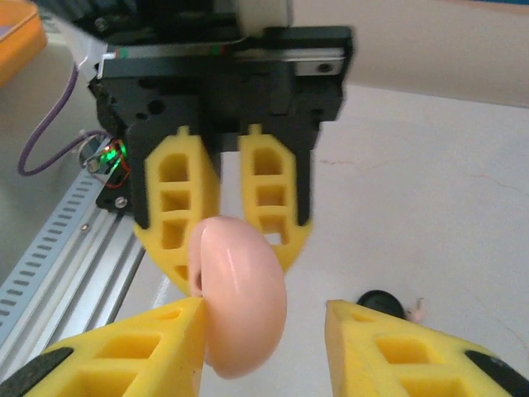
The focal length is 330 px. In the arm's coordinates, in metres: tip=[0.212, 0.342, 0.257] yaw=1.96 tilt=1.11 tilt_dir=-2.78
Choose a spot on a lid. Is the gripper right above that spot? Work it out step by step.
Lid: at (244, 306)
Going straight down, the gripper lands at: (267, 314)
Error right in the picture: about -0.007 m
Error up in the picture: about -0.003 m
Picture right, in the arm's axes = (cos(yaw), sin(yaw)) = (cos(1.96), sin(1.96)) = (-0.379, 0.925)
Picture up, in the arm's axes = (-sin(yaw), cos(yaw)) = (-0.925, -0.379)
Move = error right * picture right + error up * picture up = -0.007 * (-0.379, 0.925) + (-0.003) * (-0.925, -0.379) = (0.005, -0.005) m
New position = tip + move = (0.212, 0.342) + (0.005, -0.005) = (0.217, 0.337) m
Distance to move = sqrt(0.005^2 + (-0.005)^2) = 0.007 m
Lined up (within 0.02 m)? 0.007 < 0.02, so yes
